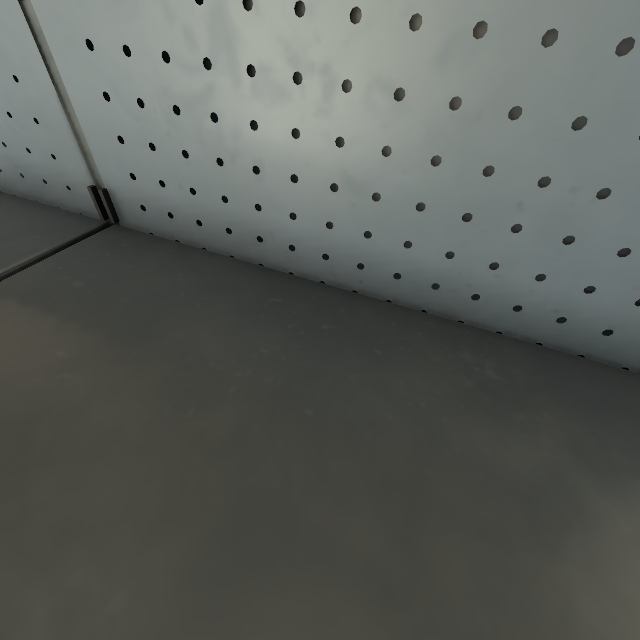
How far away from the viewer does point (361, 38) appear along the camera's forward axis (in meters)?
0.132

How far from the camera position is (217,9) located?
0.465 ft

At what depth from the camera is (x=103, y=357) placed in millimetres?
157

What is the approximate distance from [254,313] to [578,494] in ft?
0.615

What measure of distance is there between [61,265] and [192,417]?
0.166 metres

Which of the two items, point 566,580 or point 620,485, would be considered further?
point 620,485

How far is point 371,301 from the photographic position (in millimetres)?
213

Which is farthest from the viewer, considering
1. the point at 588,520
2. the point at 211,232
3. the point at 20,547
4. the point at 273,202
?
the point at 211,232

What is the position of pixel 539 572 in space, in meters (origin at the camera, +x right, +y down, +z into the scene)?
(0.081, 0.093, 0.109)

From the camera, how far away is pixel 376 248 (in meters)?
0.194

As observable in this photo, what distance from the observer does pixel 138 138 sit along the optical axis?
0.200 m

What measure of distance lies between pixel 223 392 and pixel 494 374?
155mm

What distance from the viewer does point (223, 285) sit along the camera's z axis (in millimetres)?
210

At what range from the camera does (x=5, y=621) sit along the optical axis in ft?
0.288

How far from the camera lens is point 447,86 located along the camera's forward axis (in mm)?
133

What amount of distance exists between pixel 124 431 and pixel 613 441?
238 millimetres

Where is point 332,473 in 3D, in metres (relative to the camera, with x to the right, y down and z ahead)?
(0.005, 0.066, 0.126)

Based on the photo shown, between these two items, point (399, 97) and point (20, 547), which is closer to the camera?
point (20, 547)

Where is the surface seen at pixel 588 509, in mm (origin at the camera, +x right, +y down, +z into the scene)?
(115, 81, 126)

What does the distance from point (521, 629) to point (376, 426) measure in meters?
0.079

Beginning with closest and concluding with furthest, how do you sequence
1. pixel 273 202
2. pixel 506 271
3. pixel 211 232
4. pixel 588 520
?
pixel 588 520, pixel 506 271, pixel 273 202, pixel 211 232

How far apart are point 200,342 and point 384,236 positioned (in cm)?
13.0

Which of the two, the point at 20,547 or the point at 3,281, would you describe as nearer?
the point at 20,547
